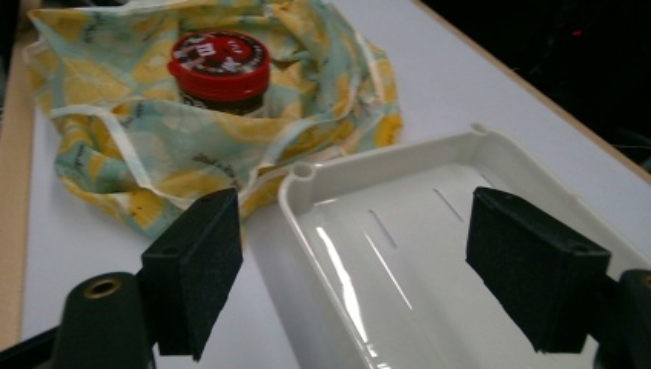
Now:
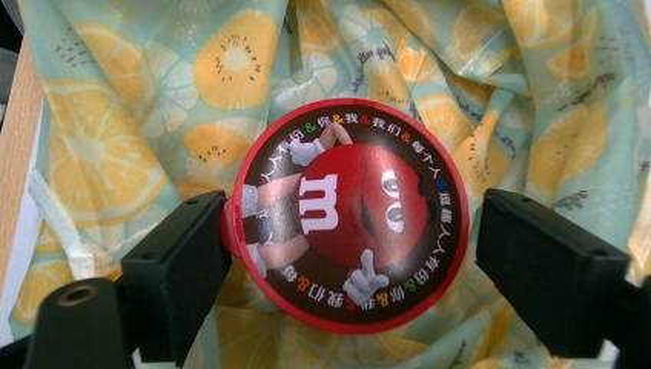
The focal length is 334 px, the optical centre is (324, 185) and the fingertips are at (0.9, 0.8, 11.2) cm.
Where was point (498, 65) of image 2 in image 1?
[294, 50]
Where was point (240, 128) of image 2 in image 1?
[166, 86]
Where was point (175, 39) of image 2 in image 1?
[119, 63]
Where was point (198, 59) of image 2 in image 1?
[134, 70]
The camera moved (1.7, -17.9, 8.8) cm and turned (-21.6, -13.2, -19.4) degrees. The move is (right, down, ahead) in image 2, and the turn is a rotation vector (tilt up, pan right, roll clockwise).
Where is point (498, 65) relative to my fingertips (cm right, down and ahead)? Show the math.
Same point in image 1: (294, 50)
Lens distortion: small
With the camera's turn undone = (294, 50) rotated by (21.6, 13.2, 19.4) degrees = (461, -126)
Disparity in y = -126 − 65 = -191 px
Pixels from centre = -126 − 185 = -311 px
Depth = (focal length × move down − pixels from centre × move ahead) ÷ disparity = (334 × (-17.9) − (-311) × 8.8) ÷ (-191) = (-5978.6 − (-2736.8)) ÷ (-191) = -3241.8 ÷ (-191) = 17.0 cm
Right of the camera = (x − centre x) × depth ÷ focal length = (498 − 324) × 17.0 ÷ 334 = 8.9 cm
Down from the camera = (y − centre y) × depth ÷ focal length = (65 − 185) × 17.0 ÷ 334 = -6.1 cm
Offset = (right, down, depth) − fingertips = (8.9, -6.1, 17.0) − (0.9, 0.8, 11.2) = (8.0, -6.9, 5.8) cm
Would the fingertips close on that exact spot? no
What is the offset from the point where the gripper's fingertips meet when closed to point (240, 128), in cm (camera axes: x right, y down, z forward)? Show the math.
Same point in image 1: (166, 86)
Lens distortion: small
With the camera's turn undone = (166, 86) rotated by (21.6, 13.2, 19.4) degrees = (297, -106)
Disparity in y = -106 − 128 = -234 px
Pixels from centre = -106 − 185 = -291 px
Depth = (focal length × move down − pixels from centre × move ahead) ÷ disparity = (334 × (-17.9) − (-291) × 8.8) ÷ (-234) = (-5978.6 − (-2560.8)) ÷ (-234) = -3417.8 ÷ (-234) = 14.6 cm
Right of the camera = (x − centre x) × depth ÷ focal length = (240 − 324) × 14.6 ÷ 334 = -3.7 cm
Down from the camera = (y − centre y) × depth ÷ focal length = (128 − 185) × 14.6 ÷ 334 = -2.5 cm
Offset = (right, down, depth) − fingertips = (-3.7, -2.5, 14.6) − (0.9, 0.8, 11.2) = (-4.6, -3.3, 3.4) cm
Would the fingertips close on that exact spot? no
